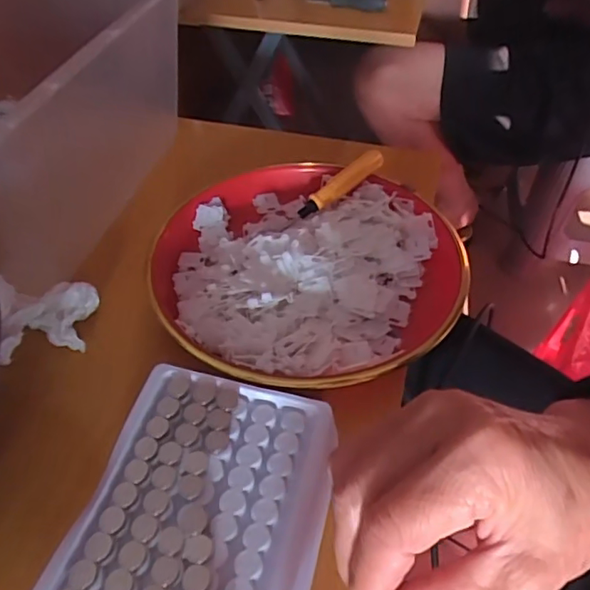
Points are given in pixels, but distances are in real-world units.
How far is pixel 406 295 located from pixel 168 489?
211 mm

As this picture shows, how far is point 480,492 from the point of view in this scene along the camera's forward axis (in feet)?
0.540

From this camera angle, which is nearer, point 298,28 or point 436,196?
point 298,28

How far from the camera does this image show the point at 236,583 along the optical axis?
22.5 cm

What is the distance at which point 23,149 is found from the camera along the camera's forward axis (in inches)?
11.68

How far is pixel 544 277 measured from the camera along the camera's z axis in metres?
1.092

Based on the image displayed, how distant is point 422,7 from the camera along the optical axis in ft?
2.976

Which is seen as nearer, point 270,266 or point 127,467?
point 127,467

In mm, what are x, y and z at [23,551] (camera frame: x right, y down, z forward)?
(-144, 136, 291)

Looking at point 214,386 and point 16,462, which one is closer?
point 214,386

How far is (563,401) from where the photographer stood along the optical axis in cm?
24.0

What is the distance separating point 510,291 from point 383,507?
3.290ft

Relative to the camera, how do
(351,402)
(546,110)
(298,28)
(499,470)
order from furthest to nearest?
(546,110)
(298,28)
(351,402)
(499,470)

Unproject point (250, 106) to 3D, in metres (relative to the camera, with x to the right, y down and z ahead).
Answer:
(-0.082, -0.347, 1.007)

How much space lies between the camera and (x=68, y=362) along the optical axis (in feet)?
1.180

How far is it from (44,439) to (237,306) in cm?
14.2

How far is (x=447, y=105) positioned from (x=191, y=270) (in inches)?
20.88

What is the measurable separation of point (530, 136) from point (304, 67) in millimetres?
529

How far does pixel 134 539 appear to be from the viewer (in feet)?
0.759

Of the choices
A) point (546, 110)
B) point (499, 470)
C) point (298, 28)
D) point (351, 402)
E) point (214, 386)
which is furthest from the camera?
point (546, 110)

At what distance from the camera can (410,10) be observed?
89.2cm

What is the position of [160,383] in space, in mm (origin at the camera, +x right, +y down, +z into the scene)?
(-71, 46, 288)

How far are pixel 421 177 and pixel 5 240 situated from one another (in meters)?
0.776
